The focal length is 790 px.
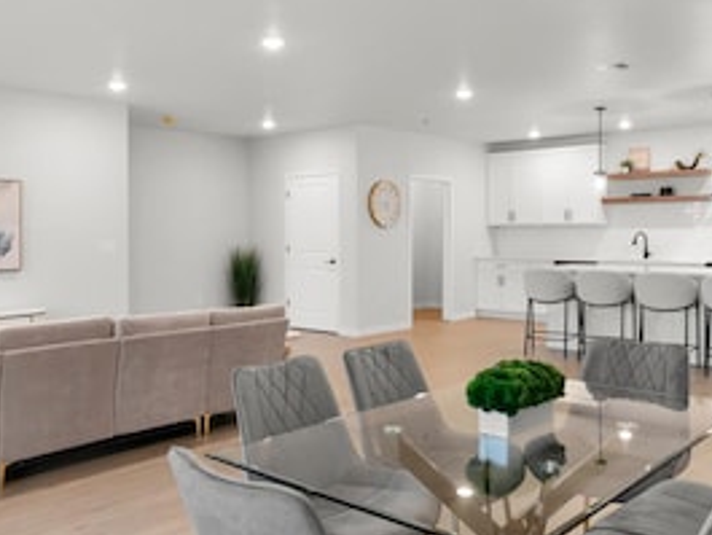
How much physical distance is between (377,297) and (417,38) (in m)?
4.61

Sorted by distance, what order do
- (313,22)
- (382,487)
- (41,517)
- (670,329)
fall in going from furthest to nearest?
(670,329) → (313,22) → (41,517) → (382,487)

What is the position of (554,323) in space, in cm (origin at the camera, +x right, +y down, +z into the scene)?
(221, 63, 871)

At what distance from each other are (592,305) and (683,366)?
485 cm

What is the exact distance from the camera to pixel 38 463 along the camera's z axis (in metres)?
4.51

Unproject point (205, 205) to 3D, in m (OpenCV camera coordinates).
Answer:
(-1.92, -0.78, 10.26)

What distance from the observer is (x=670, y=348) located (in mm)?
3134

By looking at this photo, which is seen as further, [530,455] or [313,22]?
[313,22]

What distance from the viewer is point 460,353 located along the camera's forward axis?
26.7 ft

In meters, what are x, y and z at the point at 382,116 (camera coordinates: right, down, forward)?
(0.32, -1.70, 9.07)

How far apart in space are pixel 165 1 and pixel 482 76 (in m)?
3.07

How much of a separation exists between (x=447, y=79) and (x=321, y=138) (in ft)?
10.3

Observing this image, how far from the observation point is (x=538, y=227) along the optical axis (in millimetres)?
11080

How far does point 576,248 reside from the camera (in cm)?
1076

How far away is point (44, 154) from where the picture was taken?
7.63m

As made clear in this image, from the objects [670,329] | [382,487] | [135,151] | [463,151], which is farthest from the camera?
[463,151]

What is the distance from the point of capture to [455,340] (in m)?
9.15

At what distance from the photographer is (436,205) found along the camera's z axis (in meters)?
12.7

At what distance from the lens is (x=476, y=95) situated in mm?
7783

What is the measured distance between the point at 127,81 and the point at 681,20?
4583 millimetres

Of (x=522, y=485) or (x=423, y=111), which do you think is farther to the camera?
(x=423, y=111)

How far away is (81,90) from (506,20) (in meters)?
4.23
